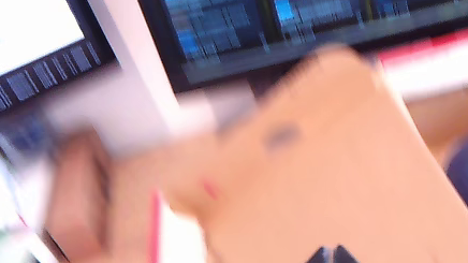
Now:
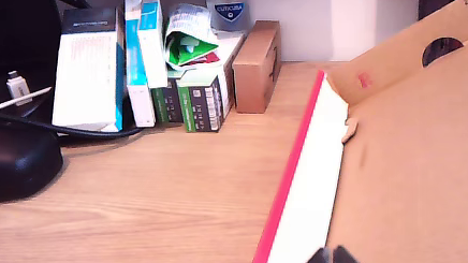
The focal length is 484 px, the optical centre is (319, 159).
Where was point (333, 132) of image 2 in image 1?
out of view
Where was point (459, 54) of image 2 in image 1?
[302, 154]
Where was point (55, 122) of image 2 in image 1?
out of view
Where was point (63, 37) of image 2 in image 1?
out of view
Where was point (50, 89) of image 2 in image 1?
out of view
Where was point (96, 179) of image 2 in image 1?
out of view
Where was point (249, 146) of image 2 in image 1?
out of view
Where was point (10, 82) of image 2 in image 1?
out of view
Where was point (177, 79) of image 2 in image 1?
out of view
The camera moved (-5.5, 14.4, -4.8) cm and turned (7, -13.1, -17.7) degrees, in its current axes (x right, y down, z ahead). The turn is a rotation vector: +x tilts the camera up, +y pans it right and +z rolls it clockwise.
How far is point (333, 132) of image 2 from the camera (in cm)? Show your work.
Match in image 1: out of view, so can't triangulate
Depth ≈ 40.8 cm
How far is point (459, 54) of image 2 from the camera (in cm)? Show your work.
Match in image 1: (302, 154)
Lens distortion: small
Corrected for the turn = (302, 154) rotated by (-7, 13.1, 17.7) degrees = (406, 225)
Shift in y = 225 − 54 = 171 px
Pixels from centre = 225 − 159 = 66 px
Depth = (focal length × move down − pixels from centre × move ahead) / shift = (484 × 14.4 − 66 × (-4.8)) / 171 = (6969.6 − (-316.8)) / 171 = 7286.4 / 171 = 42.6 cm
